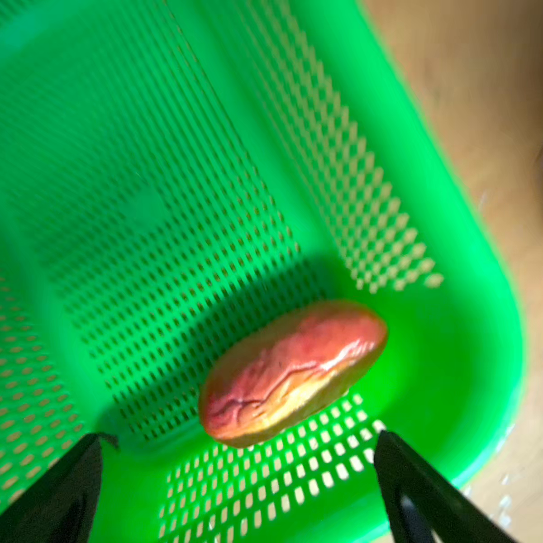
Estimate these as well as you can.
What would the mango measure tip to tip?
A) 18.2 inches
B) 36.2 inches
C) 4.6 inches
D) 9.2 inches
C)

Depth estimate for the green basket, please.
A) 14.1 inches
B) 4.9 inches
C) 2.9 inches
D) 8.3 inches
B)

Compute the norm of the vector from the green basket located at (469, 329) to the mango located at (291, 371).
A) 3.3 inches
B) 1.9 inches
A)

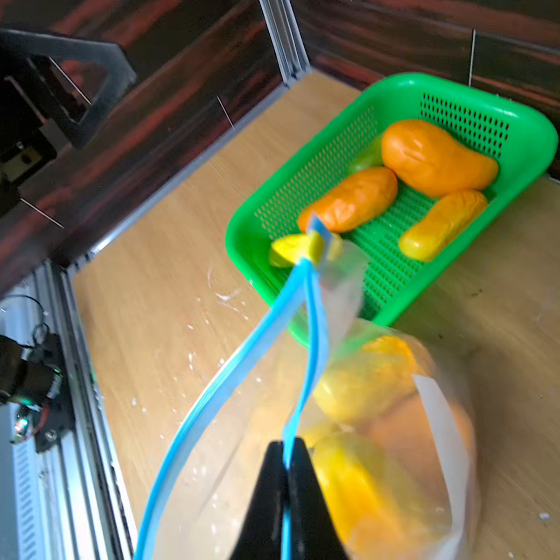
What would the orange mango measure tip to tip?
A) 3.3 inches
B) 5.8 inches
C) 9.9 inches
B)

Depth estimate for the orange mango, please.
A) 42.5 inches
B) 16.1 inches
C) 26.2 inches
B)

